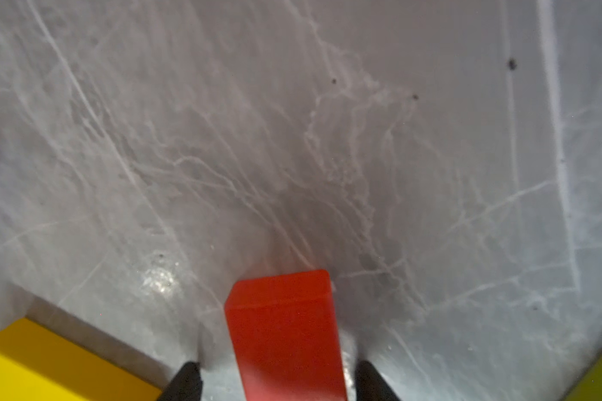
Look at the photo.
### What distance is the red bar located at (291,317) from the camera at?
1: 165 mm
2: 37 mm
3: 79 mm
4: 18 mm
3

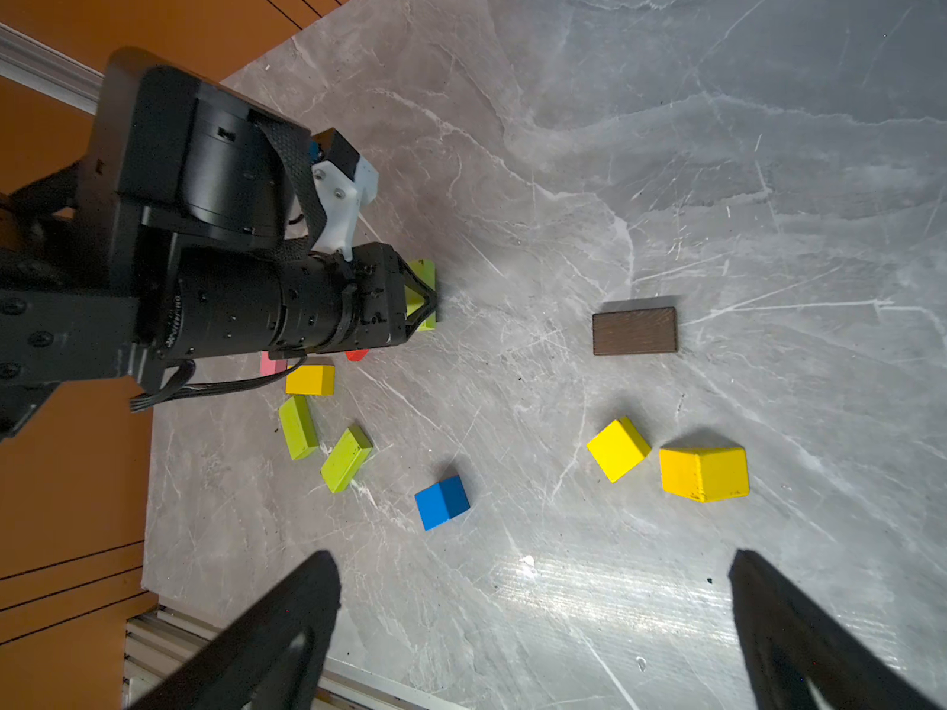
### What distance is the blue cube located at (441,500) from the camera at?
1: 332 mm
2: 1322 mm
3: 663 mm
1

